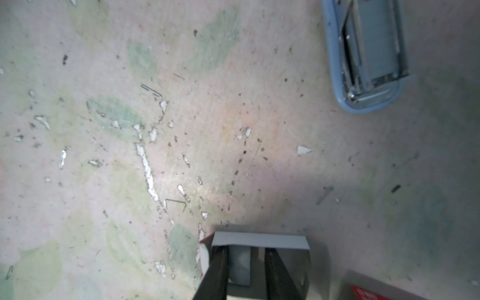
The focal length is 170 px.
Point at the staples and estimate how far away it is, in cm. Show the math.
Pixel: (239, 268)
Opposite edges: (239, 285), (240, 245)
Apparent span = sqrt((240 - 239)**2 + (285 - 245)**2) = 40 px
Physical span ~ 2.1 cm
Depth = focal length * physical span / apparent span = 170 * 2.1 / 40 = 8.9 cm
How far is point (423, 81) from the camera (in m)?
0.078
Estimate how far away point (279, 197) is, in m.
0.093
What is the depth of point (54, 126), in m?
0.099
